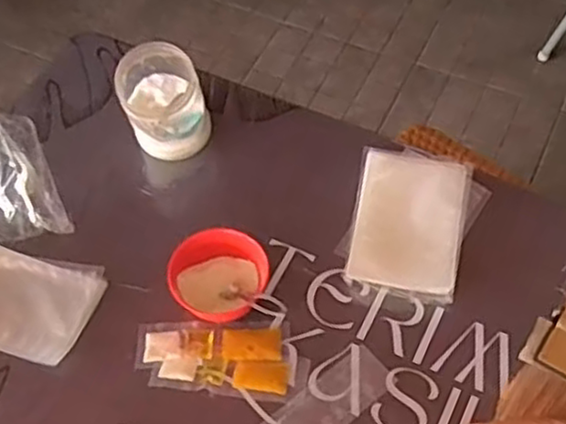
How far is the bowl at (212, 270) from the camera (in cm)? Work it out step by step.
Opposite edges: (166, 276), (270, 276)
Physical size ≈ 10.9 cm
Apparent size = 270 − 166 = 104 px
Focal length ≈ 720 px
Distance from the camera = focal length × physical size ÷ apparent size = 720 × 10.9 ÷ 104 = 75.5 cm
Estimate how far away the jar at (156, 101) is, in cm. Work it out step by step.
Opposite edges: (140, 43), (186, 160)
Physical size ≈ 14.4 cm
Apparent size = √((186 − 140)² + (160 − 43)²) = 126 px
Distance from the camera = focal length × physical size ÷ apparent size = 720 × 14.4 ÷ 126 = 82.3 cm
